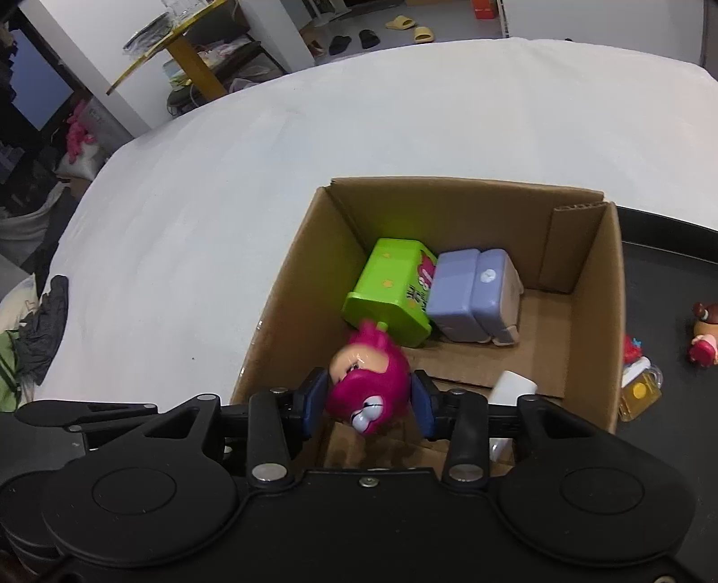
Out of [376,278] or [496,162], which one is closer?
[376,278]

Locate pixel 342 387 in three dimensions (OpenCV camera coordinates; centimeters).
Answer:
(-1.0, 3.5, 12.3)

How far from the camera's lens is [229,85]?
1.097 m

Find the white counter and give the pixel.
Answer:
(313,148)

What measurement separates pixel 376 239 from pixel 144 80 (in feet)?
5.980

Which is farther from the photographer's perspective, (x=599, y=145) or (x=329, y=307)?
(x=599, y=145)

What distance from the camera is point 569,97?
0.950 feet

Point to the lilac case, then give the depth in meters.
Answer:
(466, 289), 0.178 meters

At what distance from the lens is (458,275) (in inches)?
7.32

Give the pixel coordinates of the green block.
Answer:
(385, 292)

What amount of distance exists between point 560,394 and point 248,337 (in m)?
0.253

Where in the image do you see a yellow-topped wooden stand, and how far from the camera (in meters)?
(179, 45), 0.730 meters

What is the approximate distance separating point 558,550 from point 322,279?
0.571 ft

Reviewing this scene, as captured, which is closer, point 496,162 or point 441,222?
point 441,222

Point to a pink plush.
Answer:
(78, 136)

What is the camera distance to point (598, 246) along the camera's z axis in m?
0.133

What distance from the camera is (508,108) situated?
1.029 feet

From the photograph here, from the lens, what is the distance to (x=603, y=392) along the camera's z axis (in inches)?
3.93

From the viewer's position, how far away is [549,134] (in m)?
0.277

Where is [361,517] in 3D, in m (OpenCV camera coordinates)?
(-0.001, 0.036, 0.046)

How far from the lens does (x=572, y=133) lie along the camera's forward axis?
267 mm

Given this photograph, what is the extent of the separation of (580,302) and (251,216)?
35.1 cm
